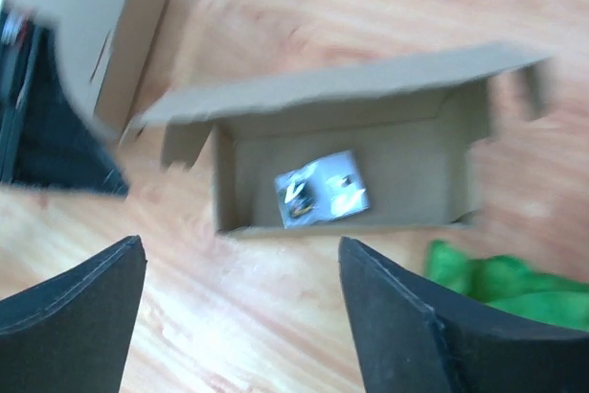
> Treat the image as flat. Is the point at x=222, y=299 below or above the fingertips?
Below.
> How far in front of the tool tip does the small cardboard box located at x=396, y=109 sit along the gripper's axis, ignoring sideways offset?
17.8 cm forward.
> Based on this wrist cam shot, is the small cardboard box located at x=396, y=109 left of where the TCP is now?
No
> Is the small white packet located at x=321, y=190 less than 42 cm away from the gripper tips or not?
Yes
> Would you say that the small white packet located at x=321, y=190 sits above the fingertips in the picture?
Yes.
